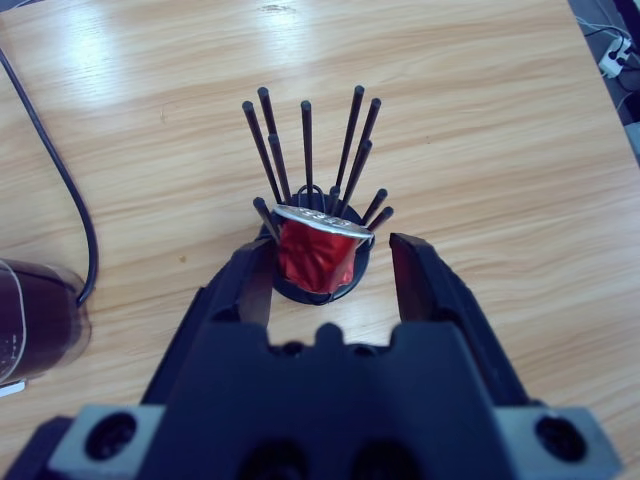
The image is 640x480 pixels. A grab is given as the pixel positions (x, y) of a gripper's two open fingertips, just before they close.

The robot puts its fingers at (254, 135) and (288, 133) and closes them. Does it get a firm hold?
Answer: Yes

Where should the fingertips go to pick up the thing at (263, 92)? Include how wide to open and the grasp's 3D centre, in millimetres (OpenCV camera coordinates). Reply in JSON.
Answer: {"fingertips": [[249, 128], [291, 125]], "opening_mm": 28, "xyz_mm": [-39, -85, 199]}

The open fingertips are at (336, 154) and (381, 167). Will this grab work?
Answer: Yes

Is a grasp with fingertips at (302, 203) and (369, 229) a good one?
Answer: No

